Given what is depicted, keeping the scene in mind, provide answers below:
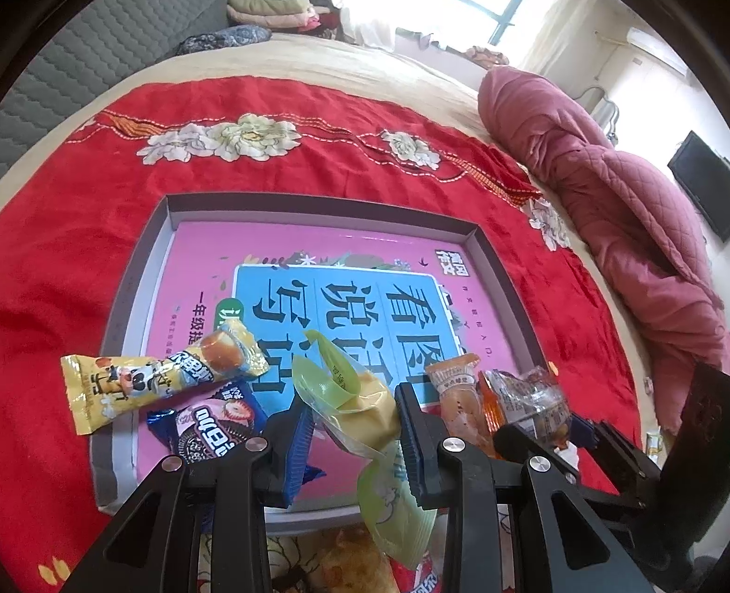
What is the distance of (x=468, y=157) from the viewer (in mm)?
425

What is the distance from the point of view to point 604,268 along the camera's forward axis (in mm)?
455

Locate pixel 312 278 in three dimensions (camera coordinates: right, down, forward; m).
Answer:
(-0.039, -0.013, 0.213)

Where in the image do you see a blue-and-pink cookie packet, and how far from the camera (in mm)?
[214,428], 110 mm

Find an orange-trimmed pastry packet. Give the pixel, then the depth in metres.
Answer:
(456,396), 0.165 metres

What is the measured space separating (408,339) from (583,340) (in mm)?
261

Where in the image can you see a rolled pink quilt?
(620, 196)

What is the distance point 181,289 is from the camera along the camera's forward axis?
0.569 feet

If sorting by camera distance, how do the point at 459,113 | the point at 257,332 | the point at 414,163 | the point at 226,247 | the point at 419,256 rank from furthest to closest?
the point at 459,113
the point at 414,163
the point at 419,256
the point at 226,247
the point at 257,332

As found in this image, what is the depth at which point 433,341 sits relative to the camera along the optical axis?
21.4 centimetres

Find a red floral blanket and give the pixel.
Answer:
[60,256]

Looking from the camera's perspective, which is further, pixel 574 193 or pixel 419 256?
pixel 574 193

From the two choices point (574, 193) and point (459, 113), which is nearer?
point (574, 193)

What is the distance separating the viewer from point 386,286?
231 millimetres

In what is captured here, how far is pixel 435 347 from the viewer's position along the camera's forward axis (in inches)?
8.29

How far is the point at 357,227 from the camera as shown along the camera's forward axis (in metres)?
0.257

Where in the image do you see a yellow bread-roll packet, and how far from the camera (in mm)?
(145,380), 103 mm

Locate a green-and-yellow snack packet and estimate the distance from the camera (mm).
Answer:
(360,402), 100 mm

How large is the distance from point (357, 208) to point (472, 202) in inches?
7.76

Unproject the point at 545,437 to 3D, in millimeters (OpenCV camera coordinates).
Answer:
(102, 77, 124)

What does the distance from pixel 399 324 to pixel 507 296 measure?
114 mm

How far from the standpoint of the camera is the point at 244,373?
5.79 inches

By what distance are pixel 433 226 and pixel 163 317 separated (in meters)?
0.247
